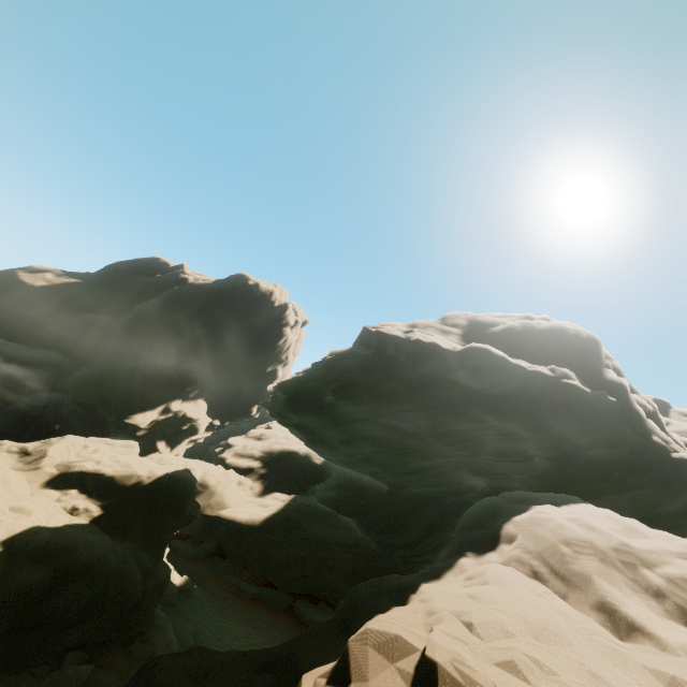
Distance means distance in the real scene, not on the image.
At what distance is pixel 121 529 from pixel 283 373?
53.8 meters

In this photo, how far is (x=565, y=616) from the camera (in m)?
5.81

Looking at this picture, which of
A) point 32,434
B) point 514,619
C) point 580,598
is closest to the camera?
point 514,619

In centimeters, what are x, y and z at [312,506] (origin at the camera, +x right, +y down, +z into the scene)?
(-281, 1494, 3156)

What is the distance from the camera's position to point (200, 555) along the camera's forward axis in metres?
28.6

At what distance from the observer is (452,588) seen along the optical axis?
6641 mm

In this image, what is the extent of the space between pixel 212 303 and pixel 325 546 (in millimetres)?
31229

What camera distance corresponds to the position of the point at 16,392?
3278cm

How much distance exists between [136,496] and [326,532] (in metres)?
15.8

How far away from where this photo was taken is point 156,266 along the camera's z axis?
61.2m

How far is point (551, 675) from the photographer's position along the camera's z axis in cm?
429

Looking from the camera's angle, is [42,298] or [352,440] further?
[42,298]

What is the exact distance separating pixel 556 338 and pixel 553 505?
675 inches

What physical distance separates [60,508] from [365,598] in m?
15.1

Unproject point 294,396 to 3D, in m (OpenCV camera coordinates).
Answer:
(-2.54, 2.76, 17.84)

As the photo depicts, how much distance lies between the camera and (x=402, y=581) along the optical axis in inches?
292

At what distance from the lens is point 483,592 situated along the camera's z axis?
6219 mm

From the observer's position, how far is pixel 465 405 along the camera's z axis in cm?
1764

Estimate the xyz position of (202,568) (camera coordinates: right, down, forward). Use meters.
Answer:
(-11.13, 17.74, 27.09)

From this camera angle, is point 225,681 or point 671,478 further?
point 671,478

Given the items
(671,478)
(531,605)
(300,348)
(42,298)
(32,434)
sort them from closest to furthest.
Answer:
1. (531,605)
2. (671,478)
3. (32,434)
4. (42,298)
5. (300,348)

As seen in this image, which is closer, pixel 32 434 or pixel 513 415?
pixel 513 415

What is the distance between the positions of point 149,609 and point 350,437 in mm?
11505
